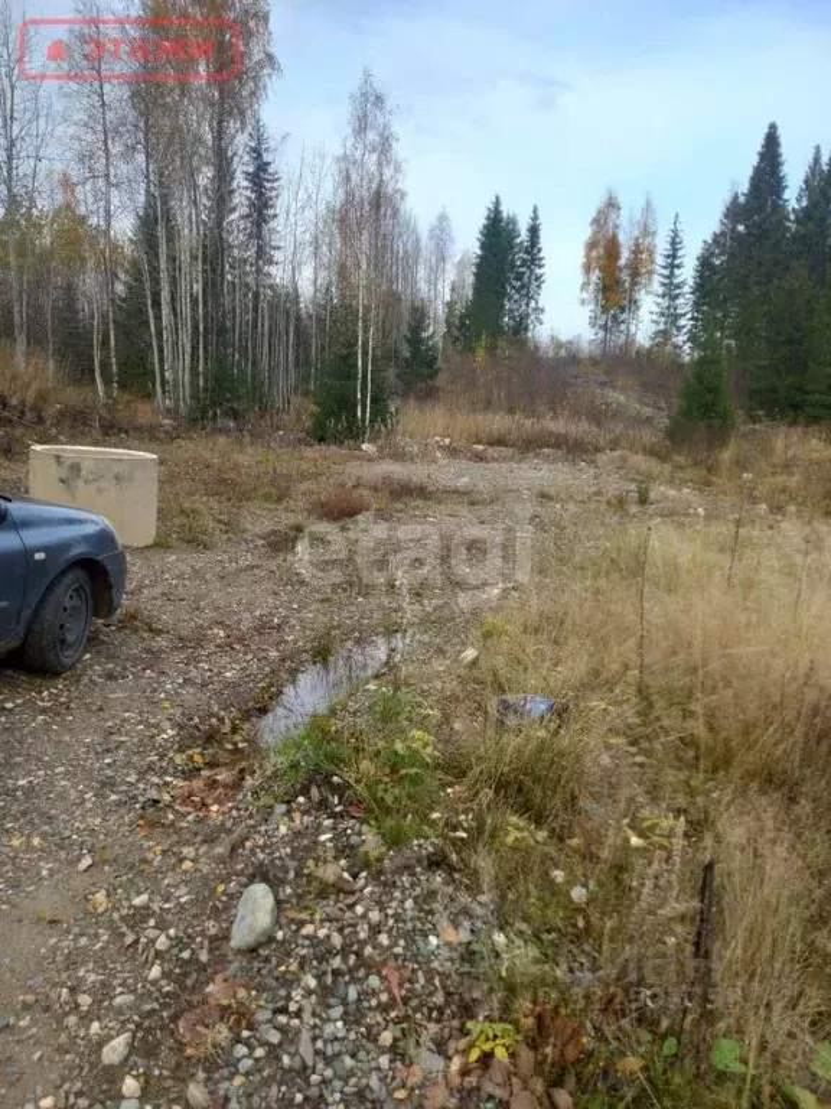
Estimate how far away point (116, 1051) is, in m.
2.078
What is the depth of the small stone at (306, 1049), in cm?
209.4
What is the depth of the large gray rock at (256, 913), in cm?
249.6
